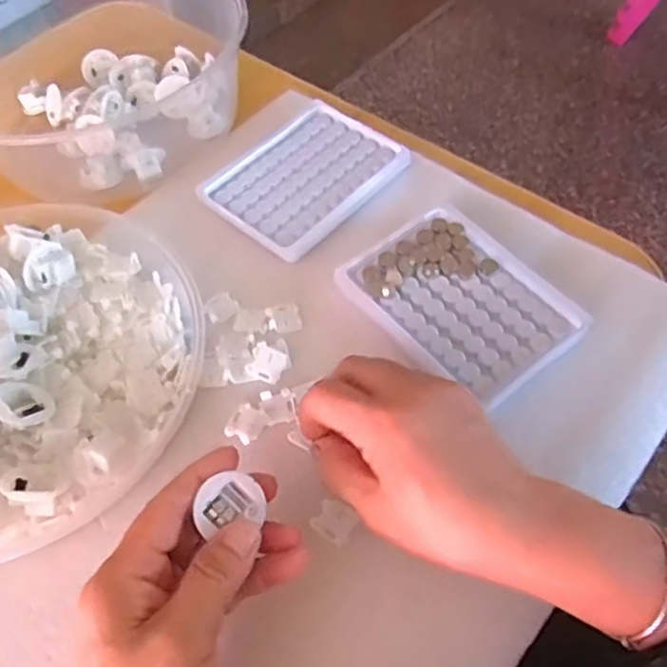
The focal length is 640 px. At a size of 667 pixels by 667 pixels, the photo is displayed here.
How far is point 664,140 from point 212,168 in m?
1.43

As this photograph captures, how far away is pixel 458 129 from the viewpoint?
1602mm

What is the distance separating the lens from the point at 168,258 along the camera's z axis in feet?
1.29

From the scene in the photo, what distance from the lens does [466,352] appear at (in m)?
0.37

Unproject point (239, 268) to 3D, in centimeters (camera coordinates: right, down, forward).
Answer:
(-6.3, -4.4, 43.1)

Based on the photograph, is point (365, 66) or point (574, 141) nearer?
point (574, 141)

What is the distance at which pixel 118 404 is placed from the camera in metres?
0.36

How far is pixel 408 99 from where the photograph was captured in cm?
166.4

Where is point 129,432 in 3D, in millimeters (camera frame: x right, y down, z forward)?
(-108, 53, 339)

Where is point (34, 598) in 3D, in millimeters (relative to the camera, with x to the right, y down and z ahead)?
(-149, 132, 318)

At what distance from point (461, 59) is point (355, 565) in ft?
5.56

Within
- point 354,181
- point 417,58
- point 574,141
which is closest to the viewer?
point 354,181

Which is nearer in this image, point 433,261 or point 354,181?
point 433,261

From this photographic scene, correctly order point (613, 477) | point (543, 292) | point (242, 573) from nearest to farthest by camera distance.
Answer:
point (242, 573) < point (613, 477) < point (543, 292)

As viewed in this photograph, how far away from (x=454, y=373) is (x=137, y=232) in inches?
8.47

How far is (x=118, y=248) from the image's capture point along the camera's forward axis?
0.42 m

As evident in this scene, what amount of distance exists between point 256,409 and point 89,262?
149 millimetres

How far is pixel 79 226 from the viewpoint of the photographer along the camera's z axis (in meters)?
0.42

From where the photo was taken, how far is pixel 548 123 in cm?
158.3

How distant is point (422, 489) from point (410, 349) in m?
0.12

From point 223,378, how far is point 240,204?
13.8 centimetres

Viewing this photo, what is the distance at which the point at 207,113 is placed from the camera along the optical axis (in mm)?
504

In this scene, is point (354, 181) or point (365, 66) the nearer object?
point (354, 181)
